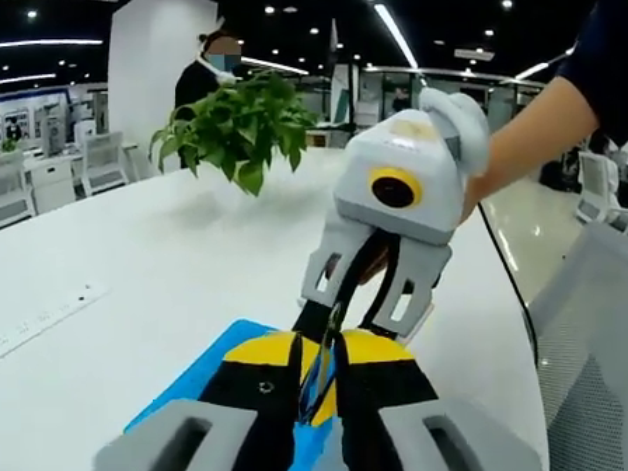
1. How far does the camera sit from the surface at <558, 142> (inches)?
7.6 inches
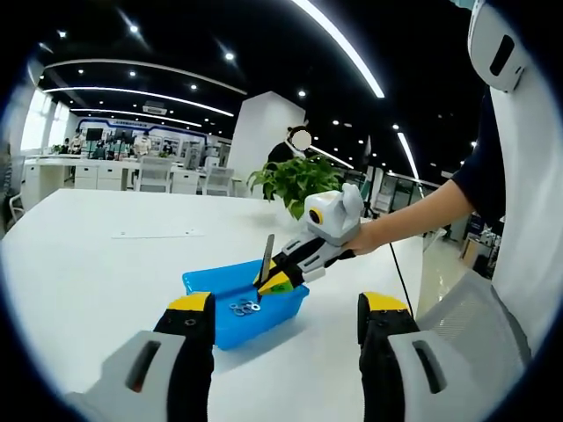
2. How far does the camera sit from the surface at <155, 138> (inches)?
173.5 inches
